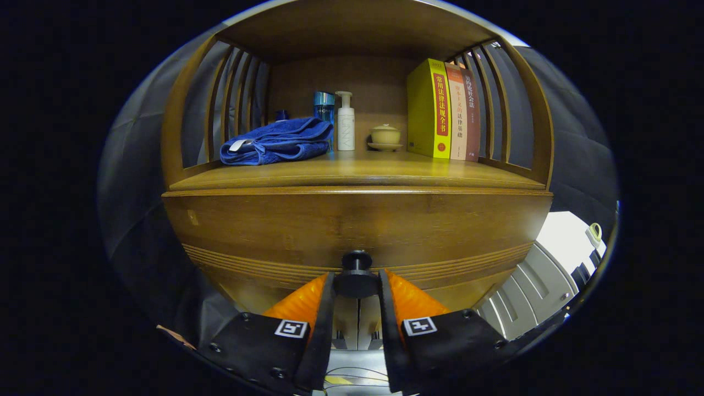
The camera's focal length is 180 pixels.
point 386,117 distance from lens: 43.1 centimeters
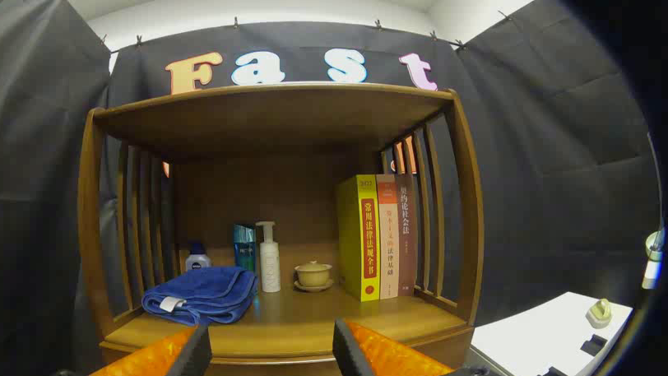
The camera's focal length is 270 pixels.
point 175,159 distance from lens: 58.1 centimeters
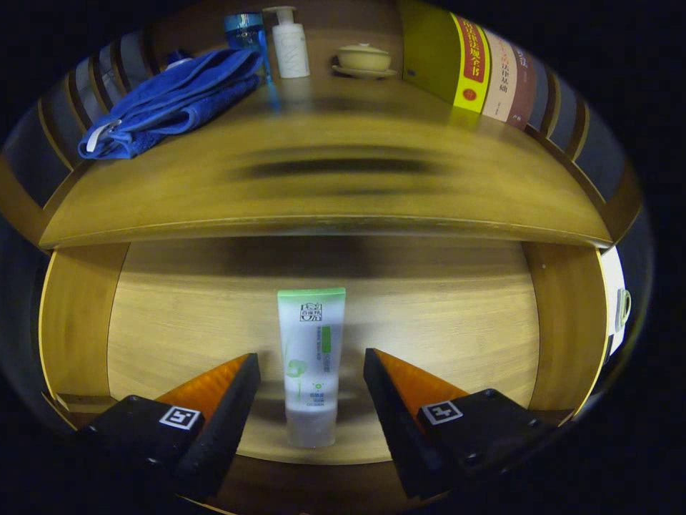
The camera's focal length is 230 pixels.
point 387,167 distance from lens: 9.8 centimeters
